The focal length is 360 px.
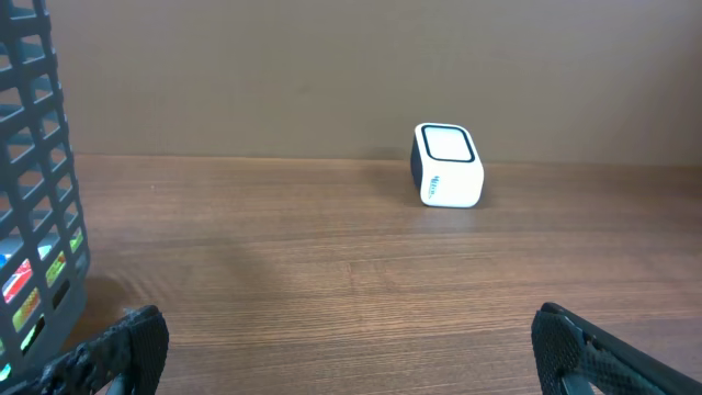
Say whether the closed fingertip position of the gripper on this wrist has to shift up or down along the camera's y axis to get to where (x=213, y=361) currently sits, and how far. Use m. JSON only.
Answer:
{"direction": "down", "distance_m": 0.094}

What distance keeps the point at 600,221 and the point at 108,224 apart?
2.182 ft

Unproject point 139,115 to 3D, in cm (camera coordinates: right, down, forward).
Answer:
(-33.4, -13.0, 55.7)

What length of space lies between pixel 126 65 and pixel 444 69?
0.492 m

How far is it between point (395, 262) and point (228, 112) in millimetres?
370

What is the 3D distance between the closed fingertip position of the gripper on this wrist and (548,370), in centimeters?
5.0

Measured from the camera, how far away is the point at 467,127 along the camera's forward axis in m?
0.652

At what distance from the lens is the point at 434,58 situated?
58.0 centimetres

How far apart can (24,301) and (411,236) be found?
1.190ft

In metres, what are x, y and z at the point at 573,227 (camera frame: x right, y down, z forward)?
(0.313, 0.042, 0.500)

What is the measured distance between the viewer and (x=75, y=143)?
562 millimetres

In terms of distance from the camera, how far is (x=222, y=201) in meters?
0.481

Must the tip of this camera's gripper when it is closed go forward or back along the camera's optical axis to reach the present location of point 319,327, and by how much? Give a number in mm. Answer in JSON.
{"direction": "forward", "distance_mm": 220}

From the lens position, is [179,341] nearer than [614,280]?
Yes

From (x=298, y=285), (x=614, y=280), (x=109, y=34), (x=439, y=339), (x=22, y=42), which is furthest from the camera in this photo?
(x=109, y=34)

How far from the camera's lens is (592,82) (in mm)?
642

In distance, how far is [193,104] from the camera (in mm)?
562

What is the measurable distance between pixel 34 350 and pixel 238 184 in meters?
0.315

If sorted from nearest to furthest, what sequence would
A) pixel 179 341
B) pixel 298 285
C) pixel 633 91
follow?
pixel 179 341
pixel 298 285
pixel 633 91

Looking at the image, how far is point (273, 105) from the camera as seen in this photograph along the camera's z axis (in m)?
0.581

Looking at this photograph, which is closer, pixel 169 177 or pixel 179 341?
pixel 179 341

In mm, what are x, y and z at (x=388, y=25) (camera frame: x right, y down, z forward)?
(57, -265, 544)

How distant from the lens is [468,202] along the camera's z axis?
517 millimetres

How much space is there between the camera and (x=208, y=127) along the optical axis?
58.4 centimetres

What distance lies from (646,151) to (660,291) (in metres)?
0.482

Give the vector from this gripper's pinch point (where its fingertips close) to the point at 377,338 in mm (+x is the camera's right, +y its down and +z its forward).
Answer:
(24, 89, 214)
